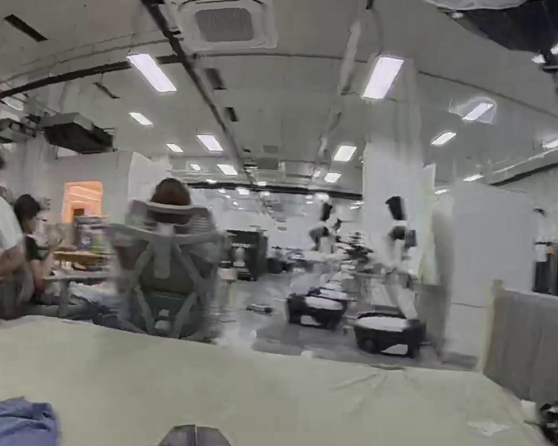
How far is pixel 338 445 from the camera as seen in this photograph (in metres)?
0.55

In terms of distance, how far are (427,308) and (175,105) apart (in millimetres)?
6760

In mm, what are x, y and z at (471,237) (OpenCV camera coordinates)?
(1954, 57, 2986)

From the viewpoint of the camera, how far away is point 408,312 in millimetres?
3059

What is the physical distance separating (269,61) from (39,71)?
471.5 centimetres

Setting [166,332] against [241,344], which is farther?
[241,344]

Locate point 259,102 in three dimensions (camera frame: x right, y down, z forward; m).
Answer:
(-0.371, -2.970, 7.757)

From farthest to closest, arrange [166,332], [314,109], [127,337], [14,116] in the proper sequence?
[314,109] → [14,116] → [166,332] → [127,337]

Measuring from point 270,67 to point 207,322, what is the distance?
6.50 metres

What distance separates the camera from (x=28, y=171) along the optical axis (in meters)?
6.20

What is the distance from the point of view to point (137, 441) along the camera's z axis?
45.5 cm

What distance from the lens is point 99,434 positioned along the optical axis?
44.0cm

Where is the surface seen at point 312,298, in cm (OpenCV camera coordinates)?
(43.5, 91.0, 394.0)

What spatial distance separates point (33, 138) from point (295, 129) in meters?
6.55

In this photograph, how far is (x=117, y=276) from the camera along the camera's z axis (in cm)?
129.4

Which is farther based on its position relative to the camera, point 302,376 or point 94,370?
point 302,376

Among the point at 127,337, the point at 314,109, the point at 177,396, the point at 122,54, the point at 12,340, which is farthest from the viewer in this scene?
the point at 314,109

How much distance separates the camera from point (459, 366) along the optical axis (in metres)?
2.65

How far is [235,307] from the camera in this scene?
458.4 centimetres

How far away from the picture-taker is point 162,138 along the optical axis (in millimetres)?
8044

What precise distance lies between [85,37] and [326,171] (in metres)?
6.16

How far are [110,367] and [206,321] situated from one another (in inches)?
26.67

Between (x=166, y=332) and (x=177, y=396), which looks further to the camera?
(x=166, y=332)
